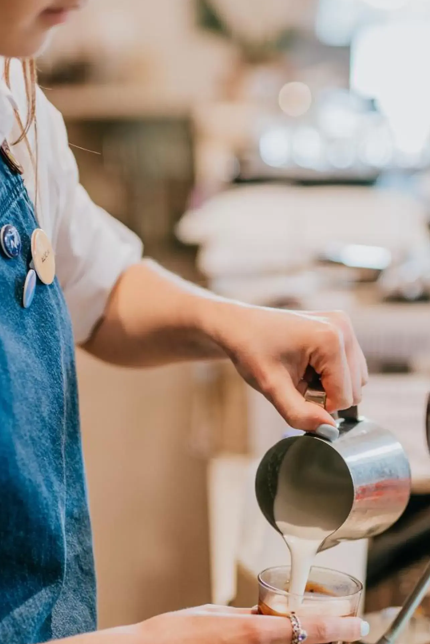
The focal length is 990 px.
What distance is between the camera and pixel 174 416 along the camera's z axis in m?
3.92

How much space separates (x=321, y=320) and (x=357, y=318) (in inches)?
48.9

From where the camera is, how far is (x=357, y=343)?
100 cm

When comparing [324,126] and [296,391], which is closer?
[296,391]

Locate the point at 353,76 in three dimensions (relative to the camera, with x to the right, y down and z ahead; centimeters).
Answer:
(70, -124, 505)

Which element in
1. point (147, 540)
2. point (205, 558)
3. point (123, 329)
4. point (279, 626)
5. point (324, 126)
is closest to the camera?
point (279, 626)

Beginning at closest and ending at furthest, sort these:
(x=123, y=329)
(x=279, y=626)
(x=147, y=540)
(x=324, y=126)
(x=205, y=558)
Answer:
(x=279, y=626)
(x=123, y=329)
(x=205, y=558)
(x=147, y=540)
(x=324, y=126)

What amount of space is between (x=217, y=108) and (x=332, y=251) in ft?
6.22

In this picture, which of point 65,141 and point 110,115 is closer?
point 65,141

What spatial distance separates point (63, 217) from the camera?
42.7 inches

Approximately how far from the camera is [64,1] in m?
0.74

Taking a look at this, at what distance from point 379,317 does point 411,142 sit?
2341mm

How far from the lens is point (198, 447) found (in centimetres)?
243

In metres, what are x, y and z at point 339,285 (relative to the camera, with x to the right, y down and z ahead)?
(0.32, -0.09, 2.54)

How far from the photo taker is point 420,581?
2.93ft

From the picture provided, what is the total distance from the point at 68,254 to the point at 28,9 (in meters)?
0.42

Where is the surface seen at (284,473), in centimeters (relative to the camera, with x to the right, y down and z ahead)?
(7, 15, 95)

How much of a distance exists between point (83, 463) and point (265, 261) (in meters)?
1.68

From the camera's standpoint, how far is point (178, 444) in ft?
11.8

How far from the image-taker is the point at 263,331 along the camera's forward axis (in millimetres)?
991

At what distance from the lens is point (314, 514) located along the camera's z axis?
942 mm

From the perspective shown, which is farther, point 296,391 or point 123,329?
point 123,329

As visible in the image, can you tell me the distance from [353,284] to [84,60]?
3.21 m
